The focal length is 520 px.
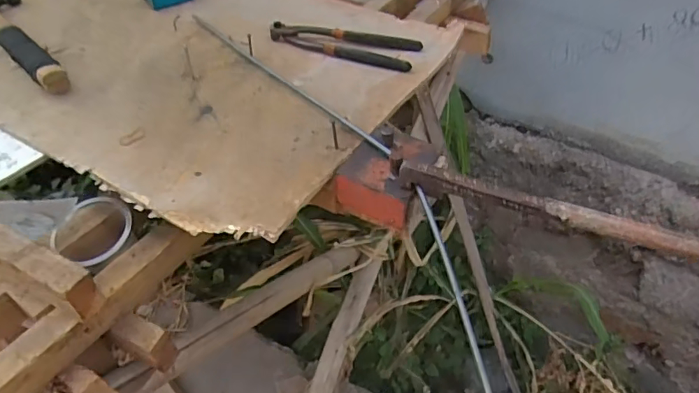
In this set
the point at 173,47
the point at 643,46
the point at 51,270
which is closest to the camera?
the point at 51,270

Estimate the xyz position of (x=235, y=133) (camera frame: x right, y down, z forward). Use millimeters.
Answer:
(-141, -78, 646)

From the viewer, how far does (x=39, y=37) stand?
78.0cm

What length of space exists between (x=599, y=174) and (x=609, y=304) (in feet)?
1.55

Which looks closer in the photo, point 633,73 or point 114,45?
point 114,45

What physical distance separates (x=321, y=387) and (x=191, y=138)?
0.79 meters

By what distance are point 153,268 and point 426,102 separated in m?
0.80

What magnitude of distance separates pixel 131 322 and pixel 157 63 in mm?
367

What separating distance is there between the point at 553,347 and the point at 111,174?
52.62 inches

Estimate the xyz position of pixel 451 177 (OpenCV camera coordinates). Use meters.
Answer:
(0.103, -0.019, 0.528)

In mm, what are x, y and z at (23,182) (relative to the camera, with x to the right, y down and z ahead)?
(-1315, -55, 2104)

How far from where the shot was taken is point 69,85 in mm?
689

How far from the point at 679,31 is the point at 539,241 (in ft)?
2.41

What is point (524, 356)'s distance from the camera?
1662 mm

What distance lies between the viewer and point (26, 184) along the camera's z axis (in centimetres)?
211.1

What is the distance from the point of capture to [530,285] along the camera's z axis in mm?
1735

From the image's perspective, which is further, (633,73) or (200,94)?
(633,73)

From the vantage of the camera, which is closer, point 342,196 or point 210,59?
point 342,196

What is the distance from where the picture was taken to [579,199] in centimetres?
146.7

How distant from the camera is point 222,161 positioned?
0.61 m

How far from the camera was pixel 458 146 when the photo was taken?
58.31 inches

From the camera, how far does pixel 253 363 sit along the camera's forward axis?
1.46 meters

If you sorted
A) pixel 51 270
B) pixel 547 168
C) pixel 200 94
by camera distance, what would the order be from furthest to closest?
pixel 547 168, pixel 200 94, pixel 51 270
